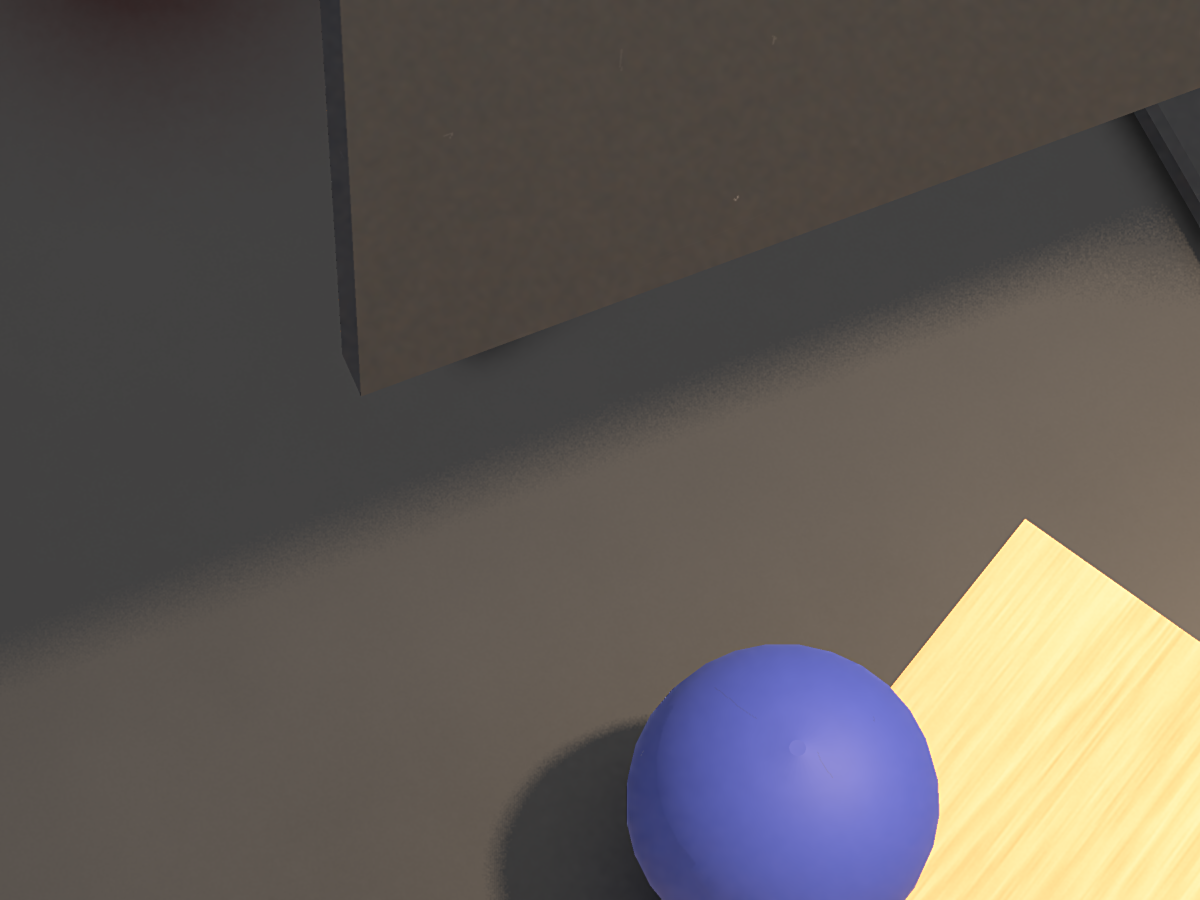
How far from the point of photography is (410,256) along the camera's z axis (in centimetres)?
47.9

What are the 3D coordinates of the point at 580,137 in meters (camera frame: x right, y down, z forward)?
(-0.003, -0.045, 0.469)

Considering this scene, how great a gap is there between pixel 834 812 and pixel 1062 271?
15.7cm

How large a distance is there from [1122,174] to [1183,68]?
0.149m

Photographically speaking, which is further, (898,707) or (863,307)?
(863,307)

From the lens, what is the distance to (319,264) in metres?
0.666

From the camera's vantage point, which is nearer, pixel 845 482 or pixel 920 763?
pixel 920 763

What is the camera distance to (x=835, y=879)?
1.858 ft

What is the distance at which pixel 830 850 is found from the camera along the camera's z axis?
564 millimetres

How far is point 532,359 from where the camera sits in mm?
659

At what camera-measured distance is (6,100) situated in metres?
0.679

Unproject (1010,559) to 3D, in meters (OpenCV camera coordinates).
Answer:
(0.081, 0.022, 0.645)

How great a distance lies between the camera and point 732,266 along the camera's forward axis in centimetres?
67.0

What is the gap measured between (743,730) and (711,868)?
0.025 meters

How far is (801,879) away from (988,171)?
183 mm

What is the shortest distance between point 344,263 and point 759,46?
0.069 m

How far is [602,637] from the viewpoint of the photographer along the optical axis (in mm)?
634

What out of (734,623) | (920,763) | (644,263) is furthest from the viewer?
(734,623)

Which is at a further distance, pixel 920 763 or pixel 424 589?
pixel 424 589

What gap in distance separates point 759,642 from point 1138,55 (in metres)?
0.161

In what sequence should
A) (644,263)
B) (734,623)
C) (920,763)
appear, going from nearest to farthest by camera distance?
(644,263)
(920,763)
(734,623)

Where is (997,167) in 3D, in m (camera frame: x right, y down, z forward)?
(0.083, -0.059, 0.683)

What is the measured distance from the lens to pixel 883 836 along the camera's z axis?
569 mm
